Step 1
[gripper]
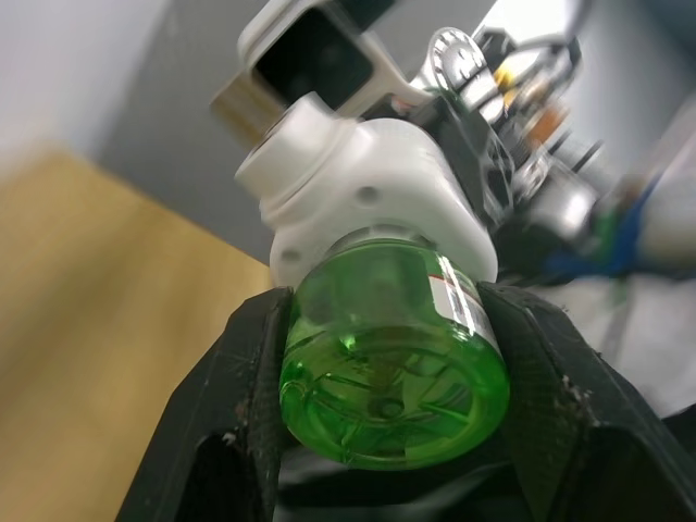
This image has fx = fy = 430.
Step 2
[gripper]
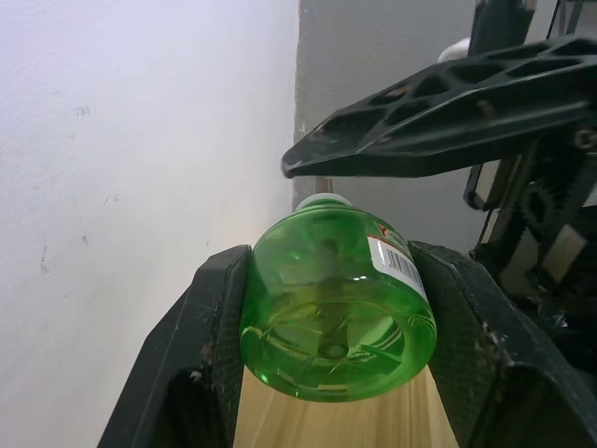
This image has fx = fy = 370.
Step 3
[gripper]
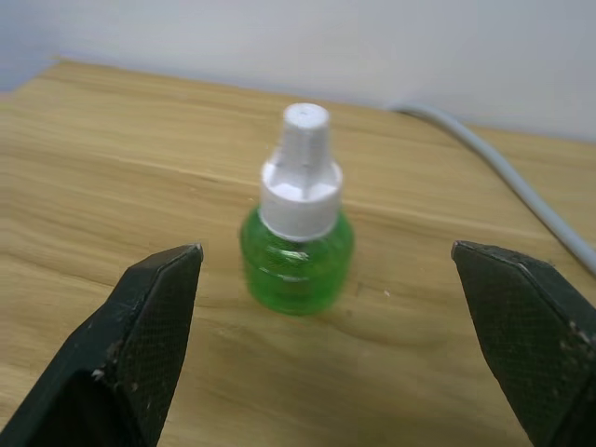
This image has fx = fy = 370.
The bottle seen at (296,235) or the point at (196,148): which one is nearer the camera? bottle seen at (296,235)
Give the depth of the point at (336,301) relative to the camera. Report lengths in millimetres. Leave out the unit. 144
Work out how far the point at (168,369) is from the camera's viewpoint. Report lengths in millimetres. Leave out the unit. 73
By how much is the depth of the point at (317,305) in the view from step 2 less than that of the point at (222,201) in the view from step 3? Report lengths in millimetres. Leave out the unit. 110
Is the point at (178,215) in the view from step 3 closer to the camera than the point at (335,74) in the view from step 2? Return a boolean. True
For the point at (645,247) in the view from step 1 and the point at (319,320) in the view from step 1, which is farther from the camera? point at (645,247) in the view from step 1
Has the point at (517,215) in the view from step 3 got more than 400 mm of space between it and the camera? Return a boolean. False
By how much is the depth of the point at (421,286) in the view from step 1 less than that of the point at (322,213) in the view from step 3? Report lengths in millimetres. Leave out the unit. 30
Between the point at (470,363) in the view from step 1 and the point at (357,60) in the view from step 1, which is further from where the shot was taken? point at (357,60) in the view from step 1
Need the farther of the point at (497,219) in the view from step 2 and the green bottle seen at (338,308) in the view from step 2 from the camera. point at (497,219) in the view from step 2
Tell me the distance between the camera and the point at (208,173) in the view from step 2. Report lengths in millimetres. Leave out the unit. 365
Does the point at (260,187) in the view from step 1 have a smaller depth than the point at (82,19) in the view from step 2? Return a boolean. True
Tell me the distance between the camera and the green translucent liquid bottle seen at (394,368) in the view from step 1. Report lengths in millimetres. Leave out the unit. 76
